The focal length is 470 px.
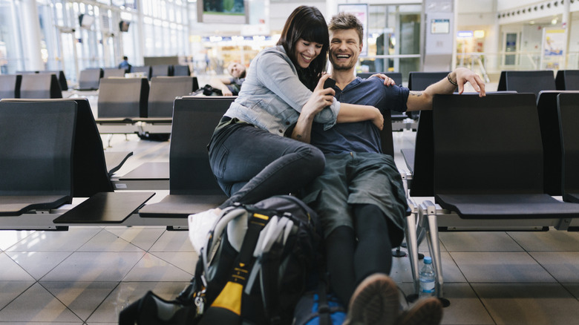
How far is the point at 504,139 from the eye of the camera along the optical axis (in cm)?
237

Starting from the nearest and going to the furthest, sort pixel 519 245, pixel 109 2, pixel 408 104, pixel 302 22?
1. pixel 302 22
2. pixel 408 104
3. pixel 519 245
4. pixel 109 2

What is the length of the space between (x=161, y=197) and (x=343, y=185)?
2.42 metres

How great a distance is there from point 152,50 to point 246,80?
21.8 metres

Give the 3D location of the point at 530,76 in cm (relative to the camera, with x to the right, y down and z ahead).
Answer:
(258, -93, 506)

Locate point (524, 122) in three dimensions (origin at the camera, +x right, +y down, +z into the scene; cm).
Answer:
(118, -20, 237)

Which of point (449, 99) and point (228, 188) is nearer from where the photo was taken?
point (228, 188)

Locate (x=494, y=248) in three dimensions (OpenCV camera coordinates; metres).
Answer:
(1.18, 0.49, 2.70)

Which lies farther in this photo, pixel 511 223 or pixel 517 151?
pixel 517 151

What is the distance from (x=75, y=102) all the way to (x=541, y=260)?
2581 mm

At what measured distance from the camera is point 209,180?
252 cm

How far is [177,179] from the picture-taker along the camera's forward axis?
2.53 metres

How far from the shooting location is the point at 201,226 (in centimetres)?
152

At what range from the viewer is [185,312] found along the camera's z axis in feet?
4.71

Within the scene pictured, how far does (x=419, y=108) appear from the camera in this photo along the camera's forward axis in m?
2.32

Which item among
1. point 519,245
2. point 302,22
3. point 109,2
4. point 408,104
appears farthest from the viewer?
point 109,2

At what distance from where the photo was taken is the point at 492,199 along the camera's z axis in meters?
2.20

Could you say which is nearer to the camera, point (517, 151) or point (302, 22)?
point (302, 22)

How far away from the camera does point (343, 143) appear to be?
6.79 ft

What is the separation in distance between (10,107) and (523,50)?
81.1ft

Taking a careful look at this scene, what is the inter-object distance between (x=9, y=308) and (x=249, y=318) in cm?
132

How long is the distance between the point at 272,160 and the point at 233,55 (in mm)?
22472
